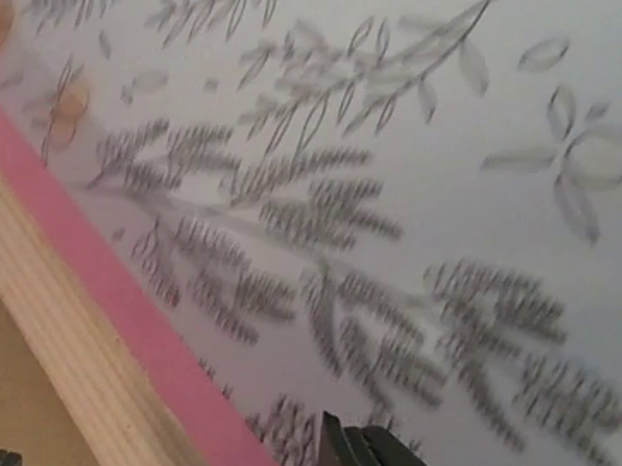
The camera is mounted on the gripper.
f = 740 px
So how far away from us is the surface at (x=218, y=213) in this picture?
Approximately 13.5 cm.

Depth to the surface at (x=389, y=89), please.
Approximately 12.6 cm.

How far does the camera sit from the surface at (x=55, y=295)?
Approximately 12.6 cm.

whether the surface at (x=617, y=388) is farther from the viewer than the surface at (x=346, y=182)
Yes or no?
No.

please estimate depth for the surface at (x=484, y=12)
Approximately 12.1 cm.

How far from the camera would you say the surface at (x=530, y=60) is?
Approximately 11.6 cm.

Let me check the distance from the surface at (x=346, y=182) to the surface at (x=617, y=388).
Approximately 4.9 cm.

Distance between the surface at (x=484, y=12) and the surface at (x=389, y=89) please
Approximately 1.8 cm.

